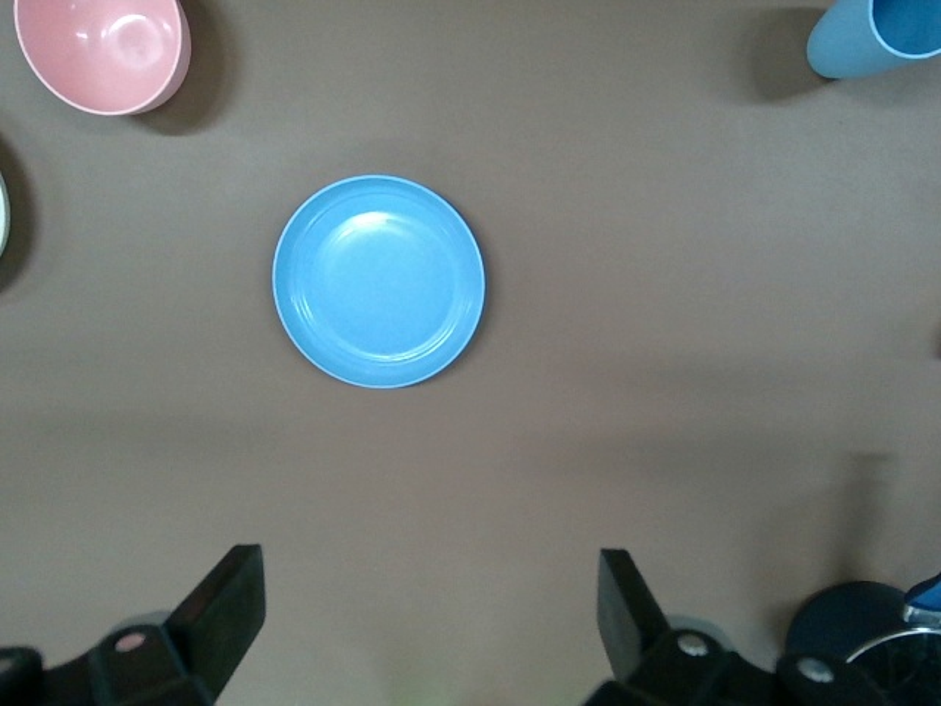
The approach-axis offset between the TCP and the blue plate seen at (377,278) is 40 cm.
Relative to where the gripper currently aims, the blue plate lies 8 cm left and 9 cm up.
